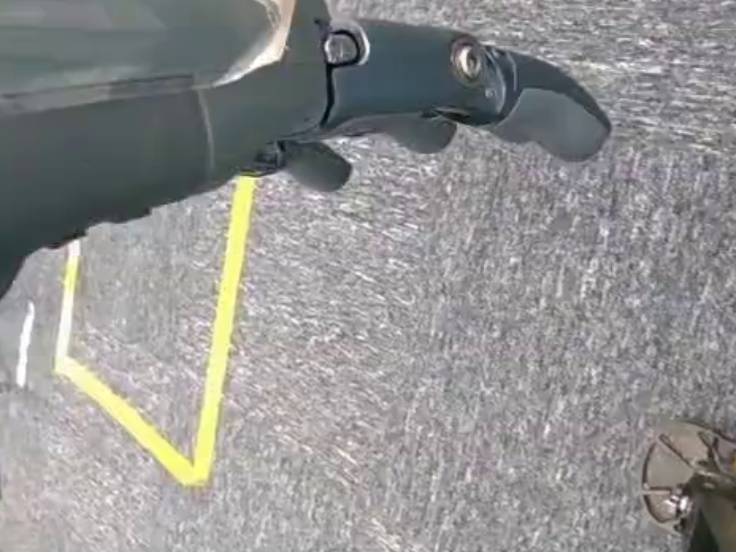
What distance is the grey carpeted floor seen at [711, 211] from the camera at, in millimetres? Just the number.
196
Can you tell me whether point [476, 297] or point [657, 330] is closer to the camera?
point [657, 330]
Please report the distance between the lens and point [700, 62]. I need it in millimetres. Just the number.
199
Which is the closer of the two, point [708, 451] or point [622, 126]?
point [708, 451]
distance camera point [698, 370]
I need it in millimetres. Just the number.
195
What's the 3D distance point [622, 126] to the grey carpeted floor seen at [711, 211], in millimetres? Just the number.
41
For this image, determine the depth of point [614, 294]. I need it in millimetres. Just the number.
217
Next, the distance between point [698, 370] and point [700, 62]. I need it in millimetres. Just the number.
94
